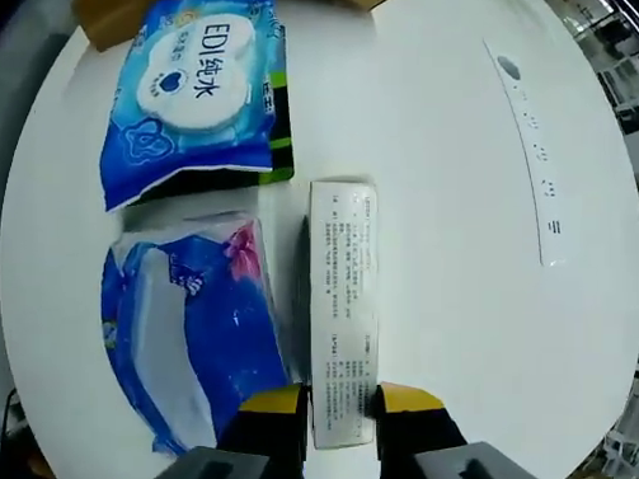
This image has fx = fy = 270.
**Question:** How wide must the gripper open to fit around the small white carton in cm? Digits only.
**Answer:** 2.5

**Question:** Tell me how far into the scene the small white carton sits, measured from the camera. Give it in cm. Digits only.
**Answer:** 10.0

**Question:** Estimate the camera's range to the small blue tissue packet seen at x=188, y=320. Give it in cm. Digits only.
**Answer:** 9.6

